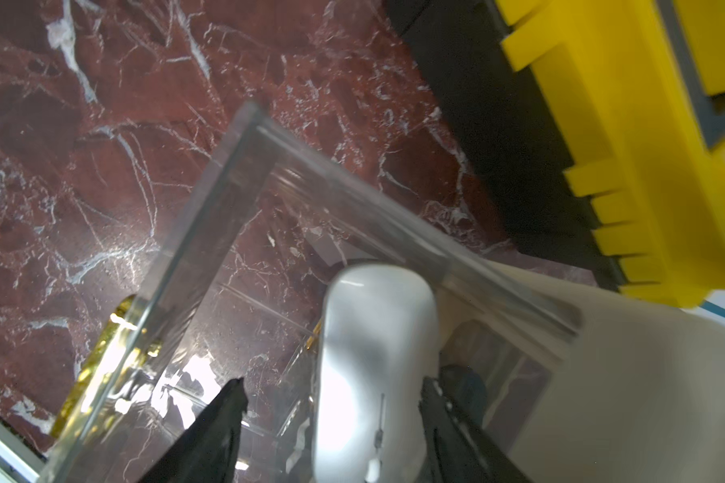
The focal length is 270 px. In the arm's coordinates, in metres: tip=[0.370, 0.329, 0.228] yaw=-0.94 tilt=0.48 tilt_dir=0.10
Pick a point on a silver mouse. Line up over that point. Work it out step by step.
Silver mouse: at (380, 314)
Going straight down, the gripper lands at: (315, 350)
Error right in the image: about 0.031 m
Error up in the image: about 0.015 m
Image right, in the arm's axes = (cos(yaw), sin(yaw)) = (cos(-0.94), sin(-0.94)) = (0.590, -0.808)
Image up, in the arm's axes = (-sin(yaw), cos(yaw)) = (0.808, 0.590)
Move = error right * image right + error up * image up = 0.031 * (0.590, -0.808) + 0.015 * (0.808, 0.590) = (0.030, -0.016) m
Goal = tip + move = (0.370, 0.329) + (0.030, -0.016) = (0.400, 0.313) m
Length of the move = sqrt(0.030^2 + (-0.016)^2) = 0.034 m
Lined up to begin with (within 0.02 m)? 0.034 >= 0.02, so no
